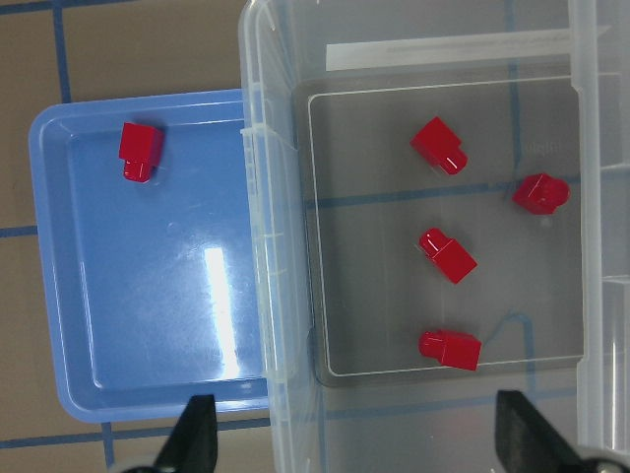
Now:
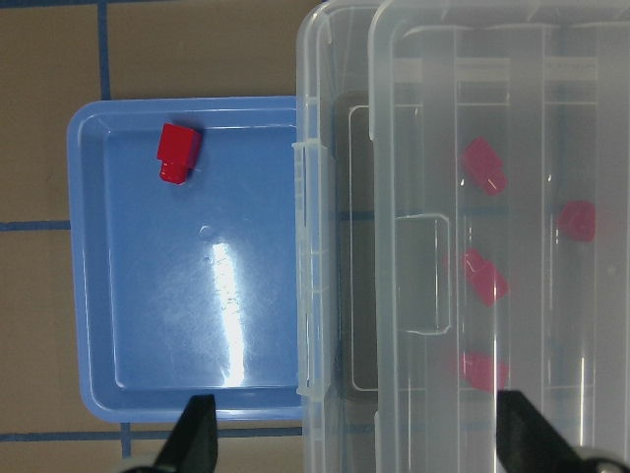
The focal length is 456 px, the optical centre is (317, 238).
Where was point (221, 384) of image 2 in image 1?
[199, 379]
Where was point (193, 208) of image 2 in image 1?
[159, 205]
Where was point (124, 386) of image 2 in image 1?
[102, 387]
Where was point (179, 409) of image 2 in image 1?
[158, 405]
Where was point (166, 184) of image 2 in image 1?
[131, 183]
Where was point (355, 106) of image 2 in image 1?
[314, 95]
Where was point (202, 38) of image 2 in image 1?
[158, 37]
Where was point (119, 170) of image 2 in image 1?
[84, 173]
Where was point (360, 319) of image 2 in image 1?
[332, 305]
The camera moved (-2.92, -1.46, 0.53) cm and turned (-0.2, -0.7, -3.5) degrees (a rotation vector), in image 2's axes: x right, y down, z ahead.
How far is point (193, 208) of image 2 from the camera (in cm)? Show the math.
In image 1: (159, 205)
Lens distortion: small
With the camera's turn undone = (159, 205) rotated by (0.2, 0.7, 3.5) degrees = (168, 194)
Shift in x = 168 − 193 = -25 px
Pixels from centre = 168 − 317 = -149 px
Depth = (focal length × move right − pixels from centre × move ahead) / shift = (456 × (-2.92) − (-149) × 0.53) / (-25) = (-1331.52 − (-78.97)) / (-25) = -1252.55 / (-25) = 50.1 cm
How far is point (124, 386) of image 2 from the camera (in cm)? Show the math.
In image 1: (102, 387)
Lens distortion: small
With the camera's turn undone = (102, 387) rotated by (0.2, 0.7, 3.5) degrees = (100, 371)
Shift in x = 100 − 124 = -24 px
Pixels from centre = 100 − 317 = -217 px
Depth = (focal length × move right − pixels from centre × move ahead) / shift = (456 × (-2.92) − (-217) × 0.53) / (-24) = (-1331.52 − (-115.01)) / (-24) = -1216.51 / (-24) = 50.7 cm
